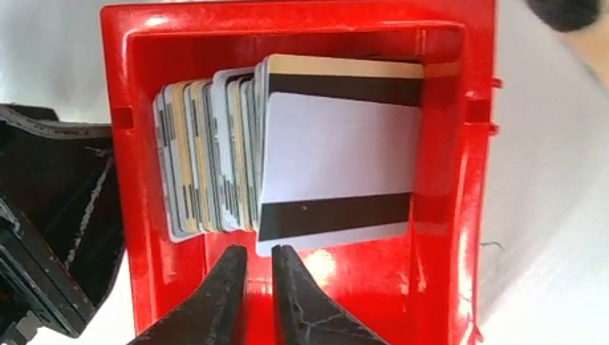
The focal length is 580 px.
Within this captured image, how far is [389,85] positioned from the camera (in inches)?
8.25

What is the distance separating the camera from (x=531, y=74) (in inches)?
9.82

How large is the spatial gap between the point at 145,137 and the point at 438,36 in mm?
105

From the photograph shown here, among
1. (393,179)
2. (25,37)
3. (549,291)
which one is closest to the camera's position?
(393,179)

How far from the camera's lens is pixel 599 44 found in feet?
0.732

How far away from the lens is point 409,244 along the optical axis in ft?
0.815

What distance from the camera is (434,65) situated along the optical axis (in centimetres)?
20.6

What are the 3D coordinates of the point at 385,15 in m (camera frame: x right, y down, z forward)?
(0.024, -0.048, 0.178)

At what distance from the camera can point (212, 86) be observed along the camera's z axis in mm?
188

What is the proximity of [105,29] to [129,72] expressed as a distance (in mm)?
15

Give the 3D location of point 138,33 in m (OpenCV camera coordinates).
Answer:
(-0.052, -0.043, 0.176)

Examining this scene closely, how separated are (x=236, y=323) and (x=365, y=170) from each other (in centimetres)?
12.2

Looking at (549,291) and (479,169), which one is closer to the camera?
(479,169)

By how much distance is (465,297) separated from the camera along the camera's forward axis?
0.205 m

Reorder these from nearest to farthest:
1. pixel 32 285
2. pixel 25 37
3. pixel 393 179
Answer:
pixel 32 285
pixel 393 179
pixel 25 37

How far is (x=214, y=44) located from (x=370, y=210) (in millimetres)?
85

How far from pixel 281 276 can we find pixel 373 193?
10.7 cm

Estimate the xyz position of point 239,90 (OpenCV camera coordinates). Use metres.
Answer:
(-0.021, -0.026, 0.187)

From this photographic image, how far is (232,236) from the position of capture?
23.8 centimetres

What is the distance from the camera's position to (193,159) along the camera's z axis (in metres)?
0.196

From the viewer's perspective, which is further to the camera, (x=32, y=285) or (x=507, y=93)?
(x=507, y=93)

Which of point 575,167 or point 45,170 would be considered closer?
point 45,170

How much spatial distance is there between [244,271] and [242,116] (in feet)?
0.251
